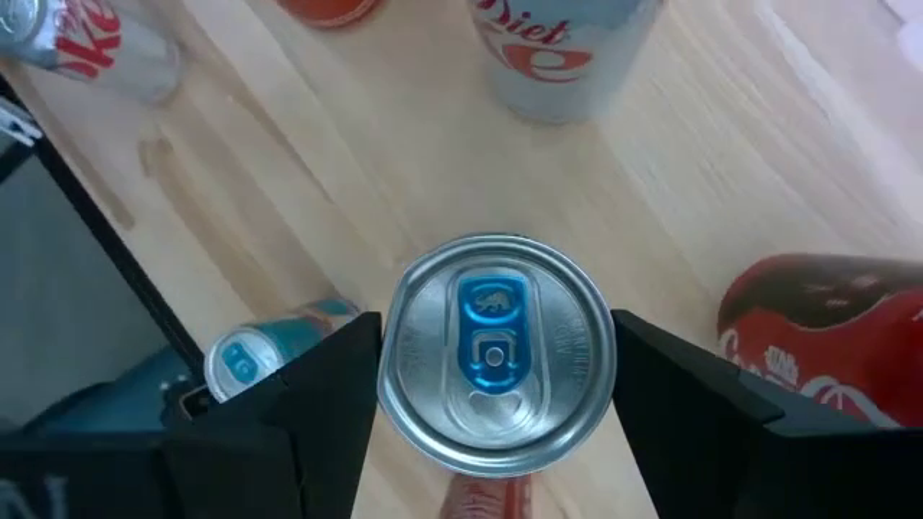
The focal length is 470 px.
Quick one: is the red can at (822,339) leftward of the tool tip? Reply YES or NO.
NO.
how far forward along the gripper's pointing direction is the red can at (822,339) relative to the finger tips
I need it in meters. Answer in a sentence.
The forward offset of the red can at (822,339) from the gripper's fingertips along the gripper's pointing direction is 0.024 m.
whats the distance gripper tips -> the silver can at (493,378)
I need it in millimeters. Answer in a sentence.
The Euclidean distance from the gripper fingertips to the silver can at (493,378) is 12 mm.
